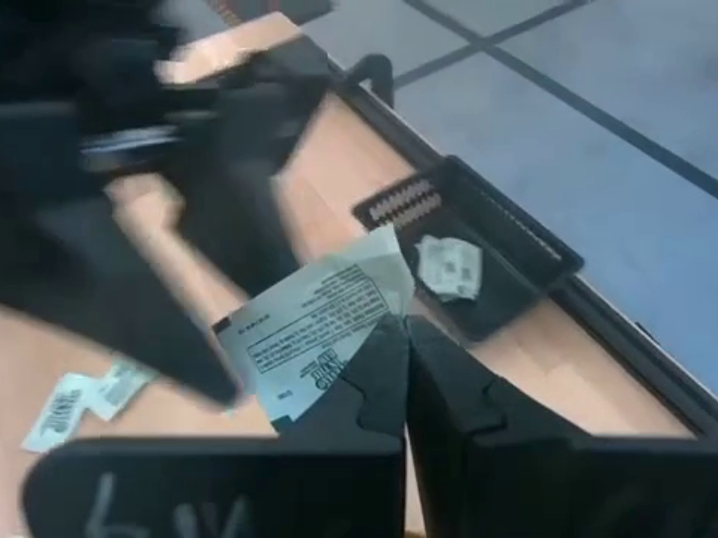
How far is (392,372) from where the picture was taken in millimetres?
79

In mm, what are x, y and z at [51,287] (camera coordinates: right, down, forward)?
(-77, 5, 118)

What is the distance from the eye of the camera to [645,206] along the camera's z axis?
157.9 centimetres

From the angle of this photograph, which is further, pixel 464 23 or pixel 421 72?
pixel 464 23

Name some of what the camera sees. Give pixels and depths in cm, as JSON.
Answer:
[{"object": "sachet", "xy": [445, 268], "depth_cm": 41.4}, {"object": "black tray", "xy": [509, 247], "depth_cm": 41.9}]

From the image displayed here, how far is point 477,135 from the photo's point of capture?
72.90 inches

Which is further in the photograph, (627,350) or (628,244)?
(628,244)

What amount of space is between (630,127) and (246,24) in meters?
1.645

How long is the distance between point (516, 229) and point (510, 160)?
1.461m

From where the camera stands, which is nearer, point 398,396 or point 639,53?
point 398,396

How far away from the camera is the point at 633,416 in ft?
1.138

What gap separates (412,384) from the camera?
88 mm

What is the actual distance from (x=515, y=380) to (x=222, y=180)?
0.297m

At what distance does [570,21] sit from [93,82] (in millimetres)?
2671

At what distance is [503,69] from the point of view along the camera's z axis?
2.109m

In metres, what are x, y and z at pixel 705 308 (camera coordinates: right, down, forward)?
(0.954, 0.109, 1.337)

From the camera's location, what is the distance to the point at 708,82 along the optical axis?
1.946 m

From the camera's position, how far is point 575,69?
6.783 ft
